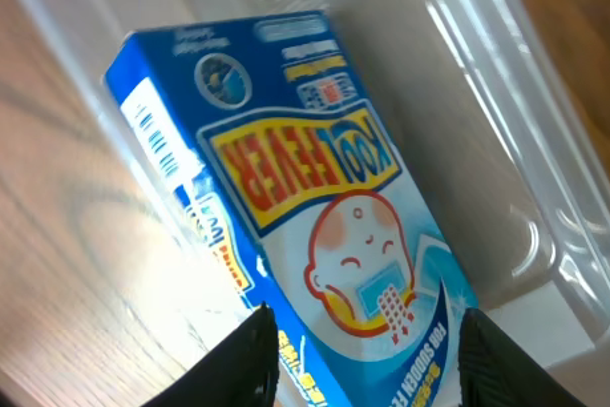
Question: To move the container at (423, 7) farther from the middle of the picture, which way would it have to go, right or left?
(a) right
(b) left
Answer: a

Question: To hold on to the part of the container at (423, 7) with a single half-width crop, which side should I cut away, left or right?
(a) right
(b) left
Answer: b

